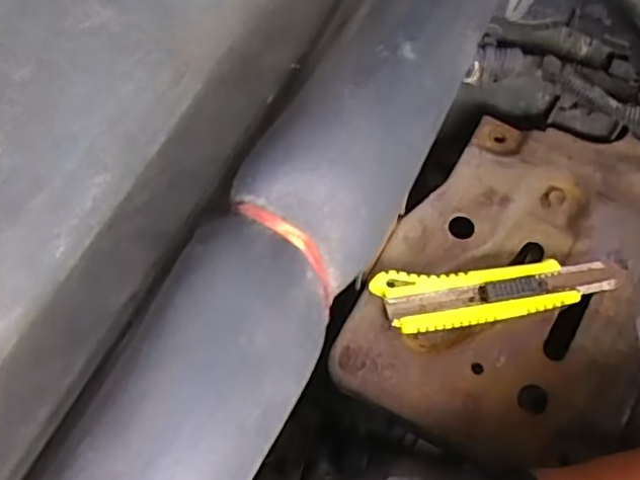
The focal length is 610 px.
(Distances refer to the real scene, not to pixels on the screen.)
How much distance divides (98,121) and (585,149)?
1.306 feet

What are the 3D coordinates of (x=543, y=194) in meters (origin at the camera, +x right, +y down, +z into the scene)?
(0.157, -0.032, 0.435)

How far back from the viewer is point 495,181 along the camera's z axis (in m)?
0.42

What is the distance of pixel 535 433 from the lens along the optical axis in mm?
368

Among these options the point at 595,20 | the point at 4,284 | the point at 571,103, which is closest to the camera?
the point at 4,284

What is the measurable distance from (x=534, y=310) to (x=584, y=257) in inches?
2.18

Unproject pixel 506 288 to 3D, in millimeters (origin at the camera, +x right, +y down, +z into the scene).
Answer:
(116, 30, 384)

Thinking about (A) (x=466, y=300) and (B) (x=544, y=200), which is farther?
(B) (x=544, y=200)

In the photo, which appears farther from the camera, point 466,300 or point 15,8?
point 466,300

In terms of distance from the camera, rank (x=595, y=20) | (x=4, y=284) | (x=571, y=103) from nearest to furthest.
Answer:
(x=4, y=284) < (x=595, y=20) < (x=571, y=103)

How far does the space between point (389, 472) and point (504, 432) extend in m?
0.12

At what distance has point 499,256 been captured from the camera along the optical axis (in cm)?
41.0

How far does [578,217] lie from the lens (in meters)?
0.42

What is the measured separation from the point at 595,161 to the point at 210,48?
38.0 centimetres

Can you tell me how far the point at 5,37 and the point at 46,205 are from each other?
3.5cm

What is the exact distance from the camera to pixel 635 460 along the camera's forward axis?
31.0cm

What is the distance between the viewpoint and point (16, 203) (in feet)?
0.32

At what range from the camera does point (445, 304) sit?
38.9 cm

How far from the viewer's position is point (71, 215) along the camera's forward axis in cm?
9.9

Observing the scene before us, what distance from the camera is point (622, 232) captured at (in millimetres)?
414

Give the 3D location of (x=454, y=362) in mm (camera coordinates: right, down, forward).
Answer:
(83, 76, 381)

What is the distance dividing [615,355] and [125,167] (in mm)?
361

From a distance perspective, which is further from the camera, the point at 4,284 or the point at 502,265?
the point at 502,265
